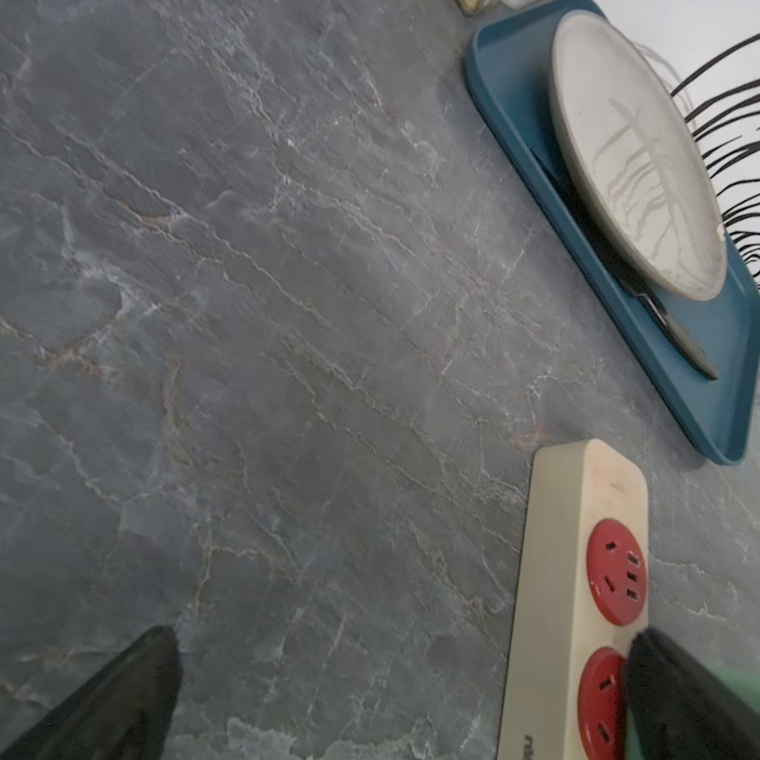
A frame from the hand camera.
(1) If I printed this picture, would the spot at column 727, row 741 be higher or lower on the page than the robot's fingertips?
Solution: In the picture, the spot at column 727, row 741 appears lower than the robot's fingertips.
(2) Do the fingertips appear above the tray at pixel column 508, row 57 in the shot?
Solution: No.
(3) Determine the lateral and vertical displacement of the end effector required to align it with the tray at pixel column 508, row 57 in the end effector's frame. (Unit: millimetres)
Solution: Move 64 millimetres right and 126 millimetres up.
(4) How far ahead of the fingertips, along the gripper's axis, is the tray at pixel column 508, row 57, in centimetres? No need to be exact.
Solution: Looks like 28 centimetres.
